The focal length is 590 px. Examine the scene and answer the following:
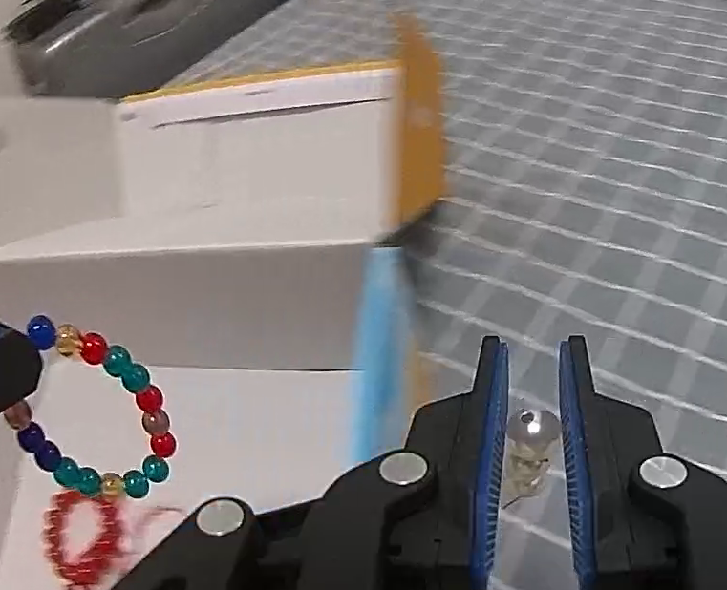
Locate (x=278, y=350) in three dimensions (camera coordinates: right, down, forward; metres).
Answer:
(-0.057, 0.037, 0.385)

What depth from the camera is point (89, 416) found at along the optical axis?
42.0cm

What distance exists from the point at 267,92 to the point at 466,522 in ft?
1.643

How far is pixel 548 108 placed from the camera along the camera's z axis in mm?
550

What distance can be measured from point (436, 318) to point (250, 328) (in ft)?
0.415

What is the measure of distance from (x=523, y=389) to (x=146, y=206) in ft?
1.380

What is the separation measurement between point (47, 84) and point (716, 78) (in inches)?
34.67

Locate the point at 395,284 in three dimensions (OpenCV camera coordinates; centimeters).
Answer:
(1.6, -0.5, 29.3)

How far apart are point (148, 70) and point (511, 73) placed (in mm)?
555

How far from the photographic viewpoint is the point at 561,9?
69.0cm

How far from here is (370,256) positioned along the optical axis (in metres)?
0.294

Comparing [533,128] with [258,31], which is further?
[258,31]

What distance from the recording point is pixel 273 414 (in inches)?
15.14

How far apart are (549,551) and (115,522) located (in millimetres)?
280

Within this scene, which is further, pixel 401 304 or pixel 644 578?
pixel 401 304

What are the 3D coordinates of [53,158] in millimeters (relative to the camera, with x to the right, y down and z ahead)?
(-291, -107, 474)

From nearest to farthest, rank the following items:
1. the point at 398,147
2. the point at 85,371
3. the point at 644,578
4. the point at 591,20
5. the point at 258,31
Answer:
the point at 644,578
the point at 398,147
the point at 85,371
the point at 591,20
the point at 258,31

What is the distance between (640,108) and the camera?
1.697 ft

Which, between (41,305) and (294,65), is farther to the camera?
(294,65)

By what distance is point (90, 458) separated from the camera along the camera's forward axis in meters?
0.397

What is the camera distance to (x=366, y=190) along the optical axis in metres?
0.514

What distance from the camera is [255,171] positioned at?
21.19 inches

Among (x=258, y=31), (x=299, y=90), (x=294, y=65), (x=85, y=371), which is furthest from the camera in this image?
(x=258, y=31)
